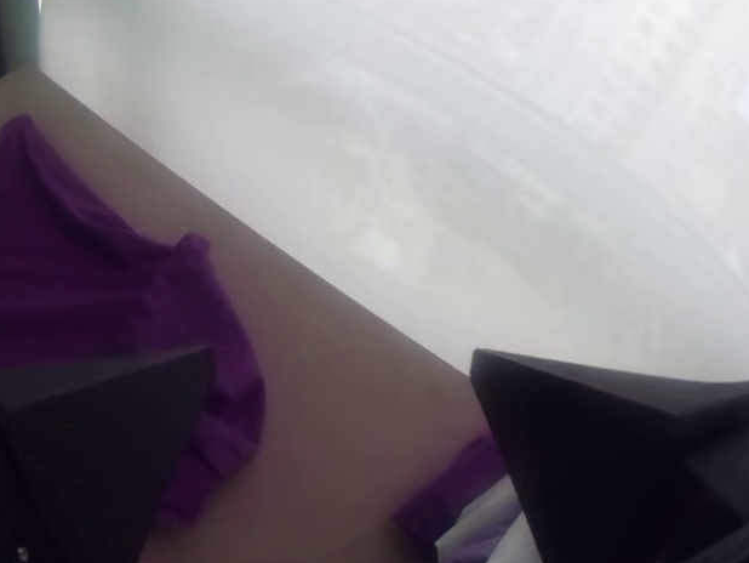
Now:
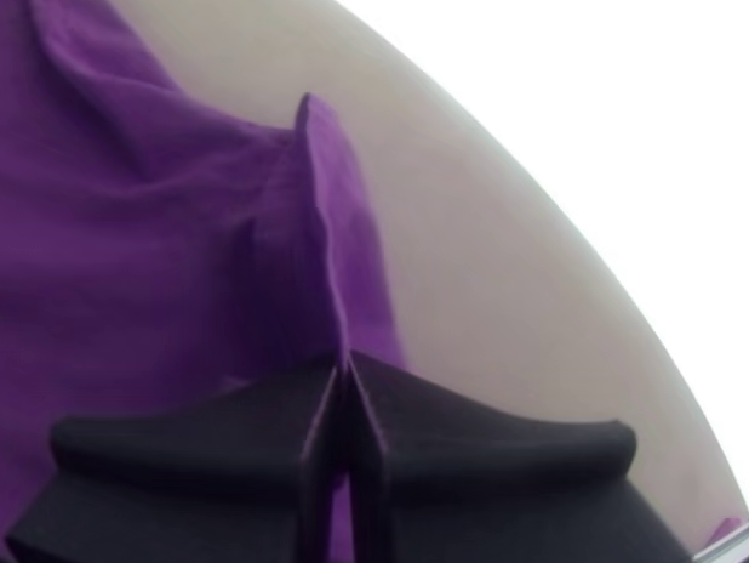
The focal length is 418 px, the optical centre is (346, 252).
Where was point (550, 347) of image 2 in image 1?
[297, 321]
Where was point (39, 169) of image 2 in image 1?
[63, 270]
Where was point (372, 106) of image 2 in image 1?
[205, 234]
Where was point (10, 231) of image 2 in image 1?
[53, 295]
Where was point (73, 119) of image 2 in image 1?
[75, 248]
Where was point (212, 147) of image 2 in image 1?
[140, 257]
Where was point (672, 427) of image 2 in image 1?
[400, 359]
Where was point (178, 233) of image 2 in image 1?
[130, 290]
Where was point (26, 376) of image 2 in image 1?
[66, 352]
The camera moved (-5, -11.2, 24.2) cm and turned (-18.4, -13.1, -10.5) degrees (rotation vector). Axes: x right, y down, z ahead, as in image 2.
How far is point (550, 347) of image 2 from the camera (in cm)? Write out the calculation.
Same point in image 1: (297, 321)
Lens distortion: too large to triangulate
Estimated depth ≈ 17.8 cm
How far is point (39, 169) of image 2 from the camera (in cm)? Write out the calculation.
Same point in image 1: (63, 270)
Lens distortion: too large to triangulate
Estimated depth ≈ 15.4 cm
